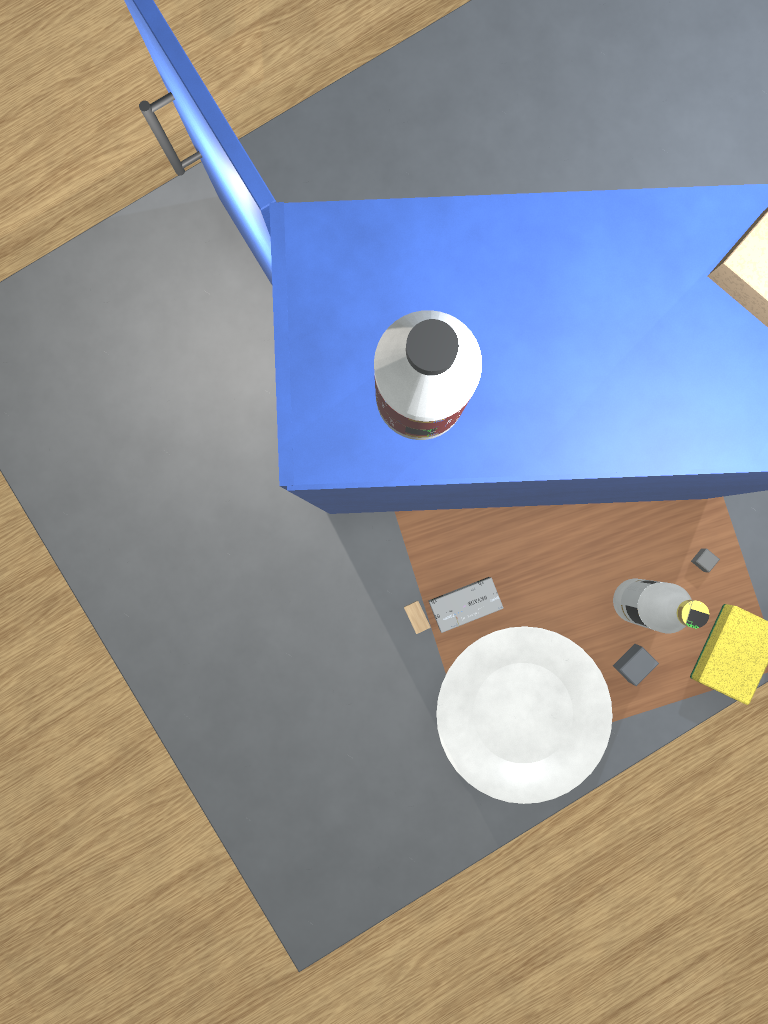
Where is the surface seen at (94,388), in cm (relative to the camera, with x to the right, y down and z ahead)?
(-39.4, -16.8, 120.1)

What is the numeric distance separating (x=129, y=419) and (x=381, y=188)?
468 mm

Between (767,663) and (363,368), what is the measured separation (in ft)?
2.511

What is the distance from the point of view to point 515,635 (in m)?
1.174

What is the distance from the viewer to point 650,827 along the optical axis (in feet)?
6.262

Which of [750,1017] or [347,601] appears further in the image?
[750,1017]

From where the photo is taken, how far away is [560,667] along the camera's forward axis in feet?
3.866

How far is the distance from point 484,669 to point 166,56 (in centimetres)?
80.9

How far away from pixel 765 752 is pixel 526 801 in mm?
996

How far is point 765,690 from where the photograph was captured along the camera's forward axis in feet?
6.297

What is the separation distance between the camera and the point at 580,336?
26.58 inches

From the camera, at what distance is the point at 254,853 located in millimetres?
1178

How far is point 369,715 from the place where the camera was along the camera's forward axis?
1.185 meters

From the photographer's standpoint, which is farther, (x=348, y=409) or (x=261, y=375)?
(x=261, y=375)

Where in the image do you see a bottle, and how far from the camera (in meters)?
(425, 373), 0.510 meters

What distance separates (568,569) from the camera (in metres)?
1.191

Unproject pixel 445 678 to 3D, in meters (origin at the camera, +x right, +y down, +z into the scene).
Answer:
(0.082, 0.221, 1.170)

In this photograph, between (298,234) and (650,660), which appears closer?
(298,234)
